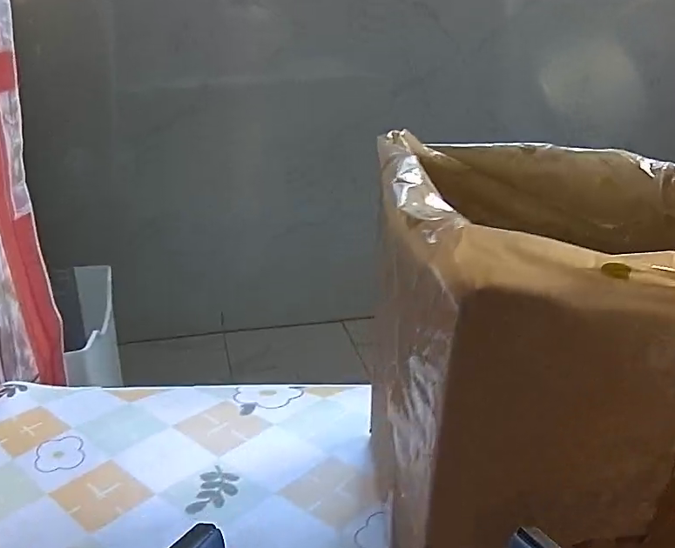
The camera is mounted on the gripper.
- Is distance camera to the spot at pixel (487, 154) smaller than 0.6 m? Yes or no?
- yes
- depth of the spot at pixel (60, 157)
Reply in plain English.
- Its depth is about 1.30 m.
- What is the depth value of the worktop at pixel (133, 482)? Reply in plain English.
- About 0.41 m from the camera.
- Who's closer to the camera, the spot at pixel (437, 139) or the cardboard box at pixel (664, 404)? Reply in plain English.
- The cardboard box at pixel (664, 404) is closer.
- For this image, determine the depth of the spot at pixel (346, 339). Reply in plain English.
- 1.57 m or so.
- How far does the spot at pixel (166, 34) lie from the point of view of this shot? Reply in plain English.
- Close to 1.26 m.
